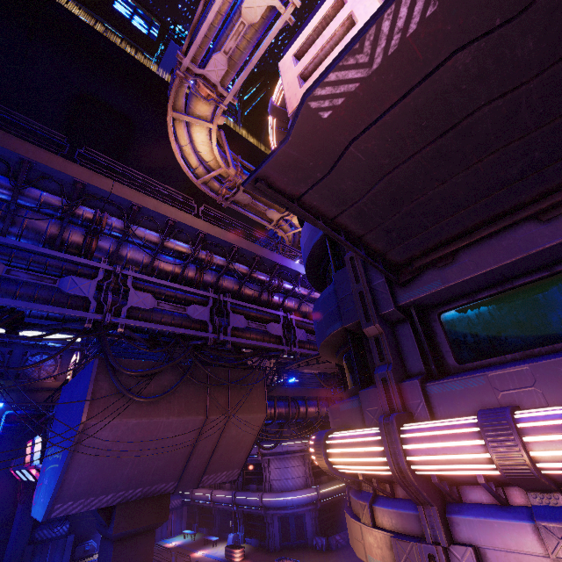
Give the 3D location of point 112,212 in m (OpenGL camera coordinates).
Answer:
(-7.21, 2.92, -12.05)

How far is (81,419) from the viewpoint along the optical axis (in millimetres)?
11656

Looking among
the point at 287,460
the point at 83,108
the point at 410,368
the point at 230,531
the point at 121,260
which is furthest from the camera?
the point at 83,108

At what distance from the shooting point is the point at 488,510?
4.38 meters

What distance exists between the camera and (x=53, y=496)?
11906 mm

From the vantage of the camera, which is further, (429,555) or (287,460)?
(287,460)

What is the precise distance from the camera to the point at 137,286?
12570 mm

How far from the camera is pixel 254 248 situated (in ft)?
51.4

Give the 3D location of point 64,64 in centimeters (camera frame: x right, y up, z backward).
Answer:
(-3678, 3678, -4775)

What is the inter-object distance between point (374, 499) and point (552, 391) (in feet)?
13.1

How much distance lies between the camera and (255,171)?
3.84m

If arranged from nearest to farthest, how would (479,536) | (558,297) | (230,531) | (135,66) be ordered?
(479,536) → (558,297) → (230,531) → (135,66)

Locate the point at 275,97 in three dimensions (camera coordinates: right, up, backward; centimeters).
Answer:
(-25, 818, -1250)

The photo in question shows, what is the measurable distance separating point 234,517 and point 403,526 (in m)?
36.8

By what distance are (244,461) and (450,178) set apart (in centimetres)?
1982

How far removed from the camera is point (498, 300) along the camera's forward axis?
18.2 ft

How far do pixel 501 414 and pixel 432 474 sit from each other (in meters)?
1.53

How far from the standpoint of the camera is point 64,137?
1084 centimetres

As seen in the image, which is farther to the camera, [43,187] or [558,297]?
[43,187]

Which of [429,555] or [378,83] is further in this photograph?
[429,555]

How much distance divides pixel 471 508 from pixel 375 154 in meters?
5.73

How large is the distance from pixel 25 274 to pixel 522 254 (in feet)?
45.7

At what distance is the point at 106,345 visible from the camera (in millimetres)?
10961
